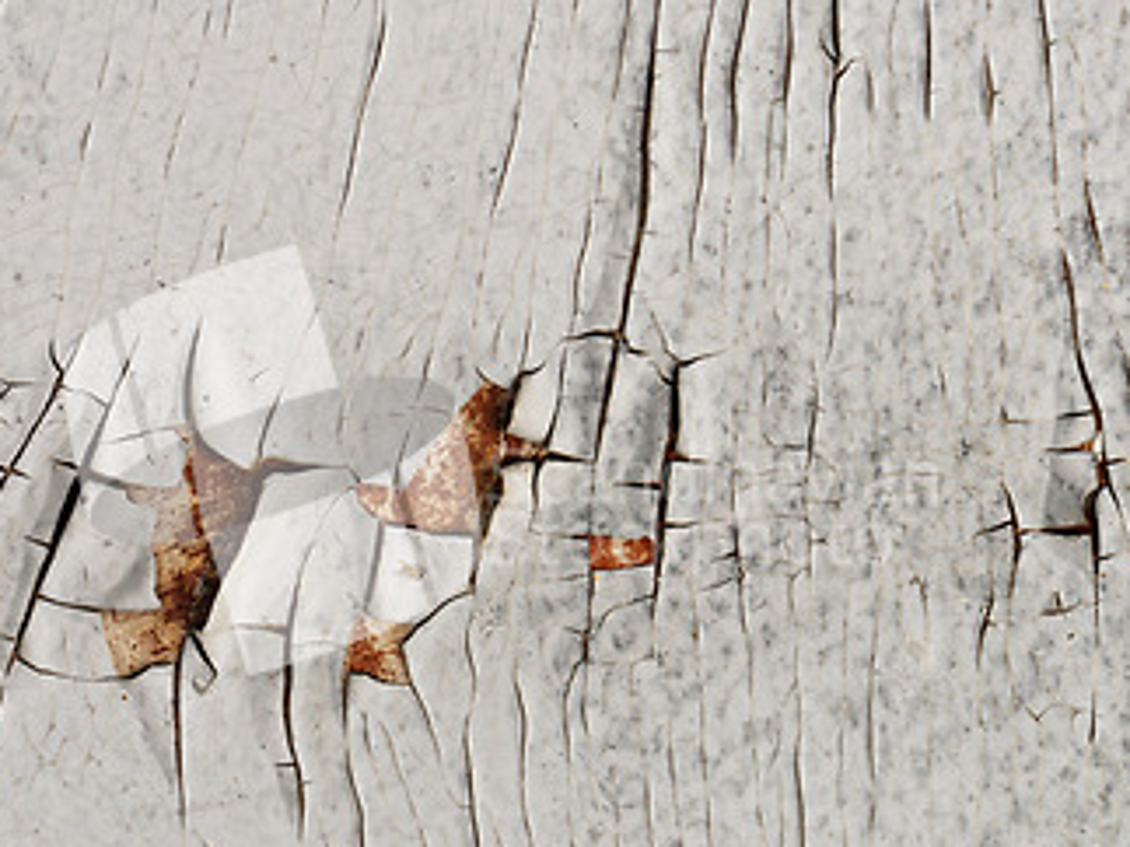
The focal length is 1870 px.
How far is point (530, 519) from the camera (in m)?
0.192
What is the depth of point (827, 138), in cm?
19.2
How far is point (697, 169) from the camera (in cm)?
19.2
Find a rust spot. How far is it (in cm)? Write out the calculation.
Location: (187, 554)
Endpoints: (131, 673), (229, 463)
Span in the image = √((229 − 131)² + (673 − 463)²) = 232 px
True span ≈ 2.4 cm
Distance from the camera = focal length × true span ÷ span in the image = 1870 × 2.4 ÷ 232 = 19.3 cm
